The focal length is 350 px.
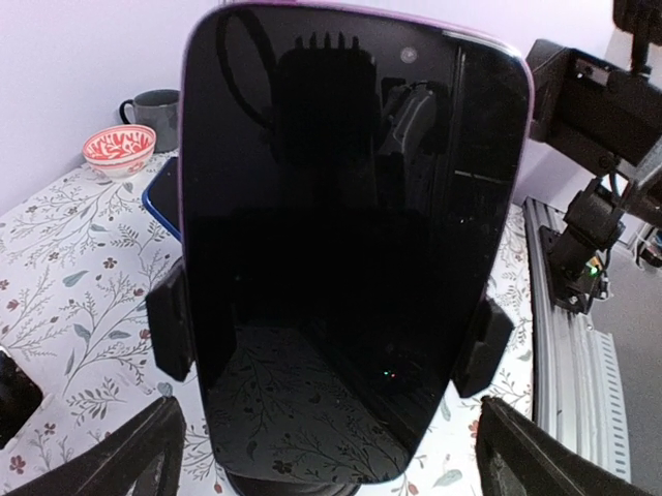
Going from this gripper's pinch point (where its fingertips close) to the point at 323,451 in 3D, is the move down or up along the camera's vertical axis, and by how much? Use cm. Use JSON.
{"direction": "down", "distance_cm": 1.8}

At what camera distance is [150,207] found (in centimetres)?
25.1

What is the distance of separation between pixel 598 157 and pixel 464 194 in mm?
180

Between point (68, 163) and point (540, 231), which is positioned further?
point (540, 231)

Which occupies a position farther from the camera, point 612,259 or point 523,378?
point 612,259

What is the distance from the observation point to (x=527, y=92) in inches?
2.36

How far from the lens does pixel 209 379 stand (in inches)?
3.50

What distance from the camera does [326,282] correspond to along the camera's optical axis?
3.03 inches

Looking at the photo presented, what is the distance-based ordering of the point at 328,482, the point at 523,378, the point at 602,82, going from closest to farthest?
the point at 328,482 < the point at 602,82 < the point at 523,378

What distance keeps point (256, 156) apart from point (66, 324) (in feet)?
1.091

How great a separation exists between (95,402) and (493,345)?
298 millimetres

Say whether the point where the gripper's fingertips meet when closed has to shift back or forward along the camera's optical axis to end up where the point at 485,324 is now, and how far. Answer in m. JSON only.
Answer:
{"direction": "back", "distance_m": 0.017}

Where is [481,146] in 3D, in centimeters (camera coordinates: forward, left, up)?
(6.5, -3.1, 2.0)

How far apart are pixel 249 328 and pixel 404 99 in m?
0.061

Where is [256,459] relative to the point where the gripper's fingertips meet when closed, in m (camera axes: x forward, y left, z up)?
(0.013, 0.026, -0.024)

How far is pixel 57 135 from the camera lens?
420 mm

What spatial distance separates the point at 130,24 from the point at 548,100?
0.616 m

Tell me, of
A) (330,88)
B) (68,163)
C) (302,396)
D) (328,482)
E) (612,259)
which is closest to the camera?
(330,88)

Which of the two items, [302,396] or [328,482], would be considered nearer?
[302,396]

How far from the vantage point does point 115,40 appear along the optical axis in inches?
17.42

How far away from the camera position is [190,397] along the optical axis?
10.09 inches

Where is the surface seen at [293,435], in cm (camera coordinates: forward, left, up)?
(10.1, 1.1, -6.1)

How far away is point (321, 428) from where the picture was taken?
9.9cm

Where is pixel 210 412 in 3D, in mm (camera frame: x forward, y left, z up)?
(96, 36, -52)

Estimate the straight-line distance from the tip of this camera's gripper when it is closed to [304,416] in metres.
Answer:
0.008

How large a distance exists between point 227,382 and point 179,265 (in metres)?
0.036

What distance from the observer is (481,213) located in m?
0.071
